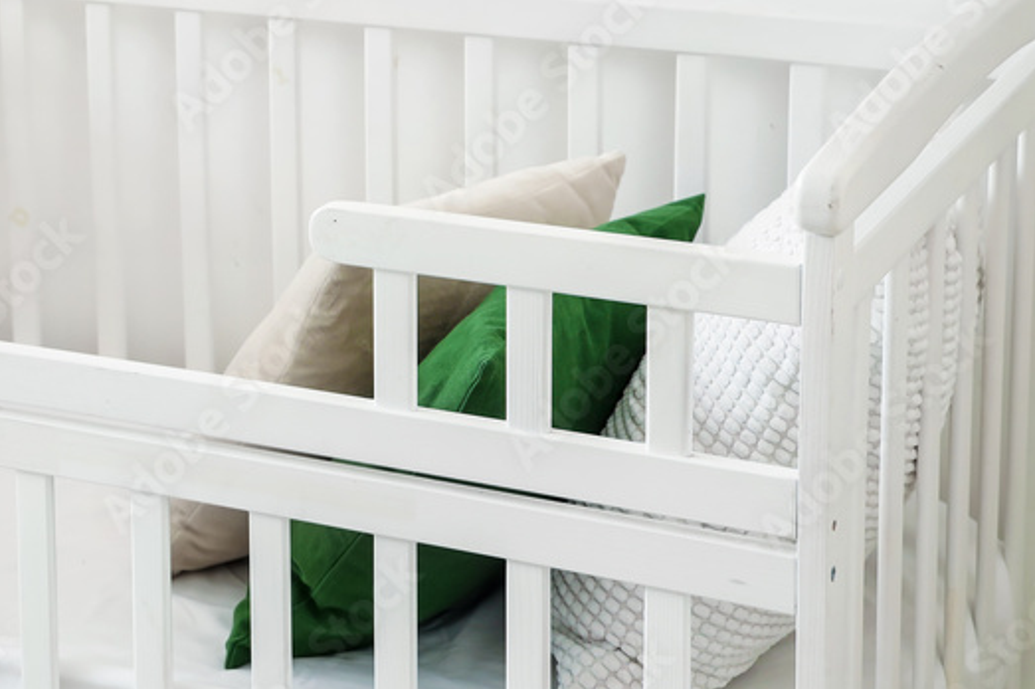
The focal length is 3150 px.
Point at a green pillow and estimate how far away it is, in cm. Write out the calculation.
Location: (473, 393)
Edge pixels: (236, 666), (699, 195)
Size in the image = √((699 - 236)² + (666 - 195)²) = 660 px
Real size ≈ 43.4 cm
Depth = focal length × real size / size in the image = 3150 × 43.4 / 660 = 207.1 cm
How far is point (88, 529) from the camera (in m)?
2.346
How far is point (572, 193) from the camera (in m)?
2.237
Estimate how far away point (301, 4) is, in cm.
252.5
